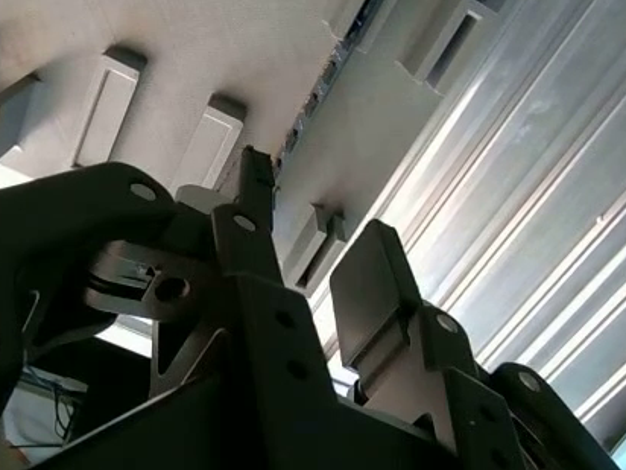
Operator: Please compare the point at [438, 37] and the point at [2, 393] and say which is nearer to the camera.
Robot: The point at [2, 393].
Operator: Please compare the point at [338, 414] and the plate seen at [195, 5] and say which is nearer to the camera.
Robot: The point at [338, 414].
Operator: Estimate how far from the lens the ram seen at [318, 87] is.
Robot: 25.8cm.
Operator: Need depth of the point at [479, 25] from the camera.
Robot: 23.3cm.
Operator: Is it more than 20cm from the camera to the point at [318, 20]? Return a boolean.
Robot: True
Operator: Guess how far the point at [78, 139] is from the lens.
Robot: 25.7cm.
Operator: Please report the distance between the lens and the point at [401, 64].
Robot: 26.0cm.
